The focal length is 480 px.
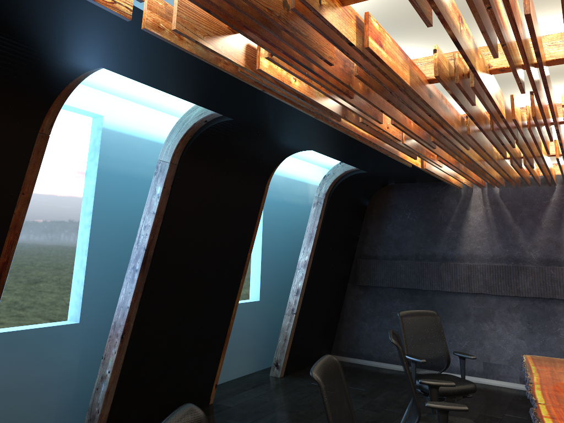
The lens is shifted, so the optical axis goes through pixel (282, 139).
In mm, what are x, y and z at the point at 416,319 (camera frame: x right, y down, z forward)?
(1521, 2043, 5480)

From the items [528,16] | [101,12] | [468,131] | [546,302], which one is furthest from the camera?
[546,302]

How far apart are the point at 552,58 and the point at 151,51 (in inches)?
99.8

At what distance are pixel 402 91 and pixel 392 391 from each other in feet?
17.0

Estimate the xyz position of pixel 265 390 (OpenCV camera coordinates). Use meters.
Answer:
(-0.22, 3.39, 6.52)

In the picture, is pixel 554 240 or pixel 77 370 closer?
pixel 77 370

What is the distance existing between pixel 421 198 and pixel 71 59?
6.53 meters

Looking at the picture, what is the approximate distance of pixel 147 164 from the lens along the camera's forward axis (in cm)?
601

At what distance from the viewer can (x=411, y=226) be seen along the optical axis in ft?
27.1

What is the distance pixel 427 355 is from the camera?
5.32 meters

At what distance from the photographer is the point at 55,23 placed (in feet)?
8.75

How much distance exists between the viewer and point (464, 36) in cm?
260

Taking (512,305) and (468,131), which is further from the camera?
(512,305)

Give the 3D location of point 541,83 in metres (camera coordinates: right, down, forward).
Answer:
(2.60, -0.56, 4.83)

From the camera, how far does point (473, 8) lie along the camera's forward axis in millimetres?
2116

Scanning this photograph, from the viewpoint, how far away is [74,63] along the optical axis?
10.6 feet

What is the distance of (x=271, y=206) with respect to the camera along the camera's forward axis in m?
8.30

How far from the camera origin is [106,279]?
17.5 feet

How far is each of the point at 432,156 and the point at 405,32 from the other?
7.23 ft

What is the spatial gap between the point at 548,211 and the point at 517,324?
5.70 ft

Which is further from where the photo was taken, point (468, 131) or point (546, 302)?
point (546, 302)

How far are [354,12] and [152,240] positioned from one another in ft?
10.3

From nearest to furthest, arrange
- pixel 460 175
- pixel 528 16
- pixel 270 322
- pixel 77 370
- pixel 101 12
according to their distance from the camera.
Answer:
pixel 528 16 → pixel 101 12 → pixel 77 370 → pixel 460 175 → pixel 270 322
